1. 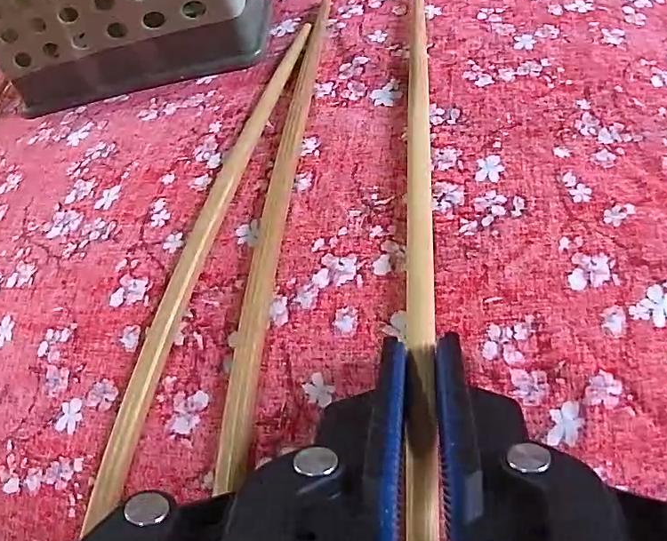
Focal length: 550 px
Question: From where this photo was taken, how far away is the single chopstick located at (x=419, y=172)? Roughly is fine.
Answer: Estimated at 6 inches.

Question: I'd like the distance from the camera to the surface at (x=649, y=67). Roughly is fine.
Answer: 7 inches, roughly.

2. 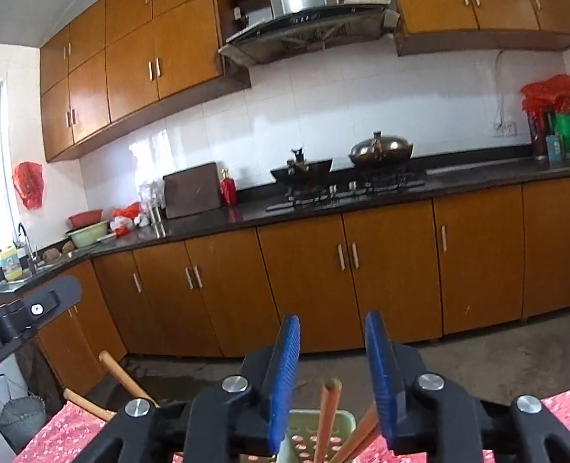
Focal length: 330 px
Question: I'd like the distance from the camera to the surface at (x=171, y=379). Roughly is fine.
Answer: 65 inches.

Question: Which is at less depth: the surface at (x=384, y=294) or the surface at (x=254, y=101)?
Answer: the surface at (x=384, y=294)

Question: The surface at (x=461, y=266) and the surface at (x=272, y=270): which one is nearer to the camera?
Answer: The surface at (x=461, y=266), by the look of it.

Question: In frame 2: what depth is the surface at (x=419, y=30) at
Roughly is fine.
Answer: I'd estimate 48 inches.

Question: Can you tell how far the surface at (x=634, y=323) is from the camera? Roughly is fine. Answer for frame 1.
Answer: The surface at (x=634, y=323) sits about 5 inches away.

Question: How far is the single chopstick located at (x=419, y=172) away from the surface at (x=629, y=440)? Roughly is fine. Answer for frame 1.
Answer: Roughly 4 inches.

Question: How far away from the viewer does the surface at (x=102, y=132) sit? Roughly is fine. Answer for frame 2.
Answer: Depth: 72 inches.

